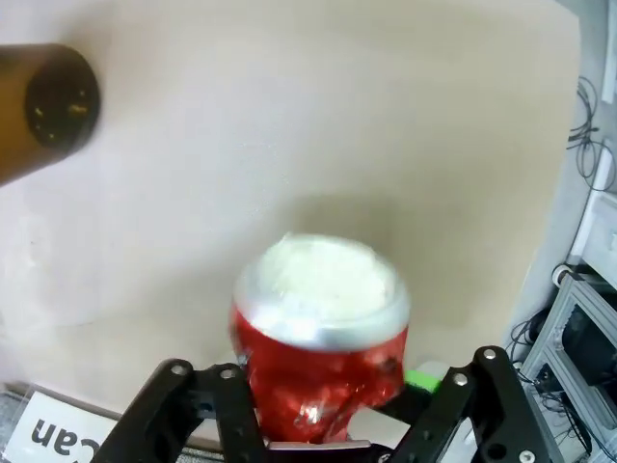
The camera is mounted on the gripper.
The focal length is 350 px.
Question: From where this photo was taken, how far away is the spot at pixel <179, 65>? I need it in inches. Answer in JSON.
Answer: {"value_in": 4.7}

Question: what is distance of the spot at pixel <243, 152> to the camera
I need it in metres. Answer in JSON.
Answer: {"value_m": 0.134}

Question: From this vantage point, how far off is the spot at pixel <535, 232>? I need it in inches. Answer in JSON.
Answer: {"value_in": 5.6}

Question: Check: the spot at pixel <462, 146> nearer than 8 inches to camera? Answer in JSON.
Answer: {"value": true}

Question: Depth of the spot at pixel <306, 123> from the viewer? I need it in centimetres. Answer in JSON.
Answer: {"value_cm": 12.8}

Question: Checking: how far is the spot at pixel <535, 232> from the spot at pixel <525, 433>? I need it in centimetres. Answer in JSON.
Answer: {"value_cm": 10.5}

